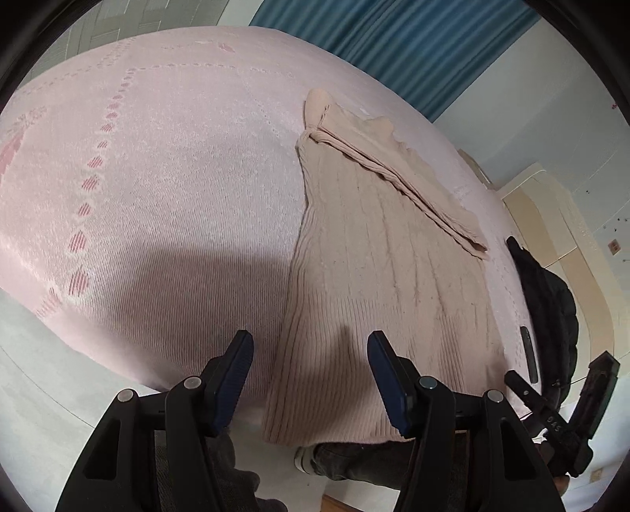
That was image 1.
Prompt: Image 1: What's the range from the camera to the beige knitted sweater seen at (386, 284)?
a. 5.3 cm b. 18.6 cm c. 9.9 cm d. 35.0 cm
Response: b

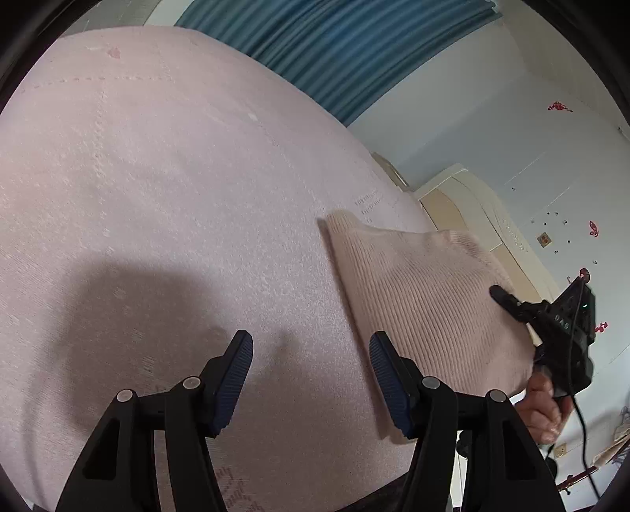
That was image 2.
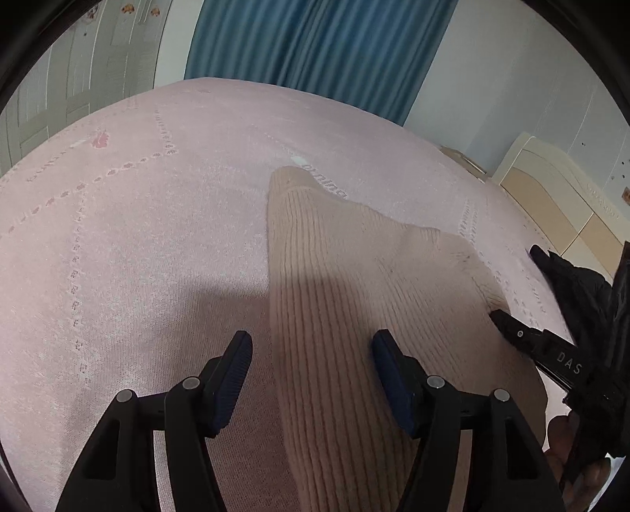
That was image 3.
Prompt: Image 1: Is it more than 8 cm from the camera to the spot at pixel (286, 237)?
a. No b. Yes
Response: b

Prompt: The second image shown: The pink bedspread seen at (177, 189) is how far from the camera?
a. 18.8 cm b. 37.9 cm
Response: a

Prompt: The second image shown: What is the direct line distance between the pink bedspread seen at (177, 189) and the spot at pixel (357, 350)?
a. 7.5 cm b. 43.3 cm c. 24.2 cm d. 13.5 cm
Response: c

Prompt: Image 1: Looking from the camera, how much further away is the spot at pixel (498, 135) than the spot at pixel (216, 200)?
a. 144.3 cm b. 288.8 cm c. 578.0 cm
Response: a

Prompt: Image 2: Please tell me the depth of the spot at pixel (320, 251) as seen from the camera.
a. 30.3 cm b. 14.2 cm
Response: a

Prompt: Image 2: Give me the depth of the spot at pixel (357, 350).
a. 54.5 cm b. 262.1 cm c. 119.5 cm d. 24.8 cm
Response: d

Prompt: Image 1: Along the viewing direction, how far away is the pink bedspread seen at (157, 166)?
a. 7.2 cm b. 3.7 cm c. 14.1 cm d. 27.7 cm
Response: c

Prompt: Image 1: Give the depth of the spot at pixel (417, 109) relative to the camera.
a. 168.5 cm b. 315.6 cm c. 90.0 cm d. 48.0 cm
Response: a

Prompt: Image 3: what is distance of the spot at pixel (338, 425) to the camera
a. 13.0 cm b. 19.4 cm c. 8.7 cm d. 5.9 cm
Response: c

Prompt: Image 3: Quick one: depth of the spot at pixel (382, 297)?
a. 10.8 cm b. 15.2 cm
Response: b

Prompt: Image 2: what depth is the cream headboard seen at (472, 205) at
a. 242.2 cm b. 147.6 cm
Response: b

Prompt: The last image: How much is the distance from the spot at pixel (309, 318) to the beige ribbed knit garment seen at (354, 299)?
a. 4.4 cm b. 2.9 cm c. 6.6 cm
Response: b

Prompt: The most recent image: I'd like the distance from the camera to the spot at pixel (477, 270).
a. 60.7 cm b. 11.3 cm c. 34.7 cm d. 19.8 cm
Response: d

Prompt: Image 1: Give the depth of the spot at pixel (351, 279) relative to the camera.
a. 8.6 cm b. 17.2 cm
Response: b

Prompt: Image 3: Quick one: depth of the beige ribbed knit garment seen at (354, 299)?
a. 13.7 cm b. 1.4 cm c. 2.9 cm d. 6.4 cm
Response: a

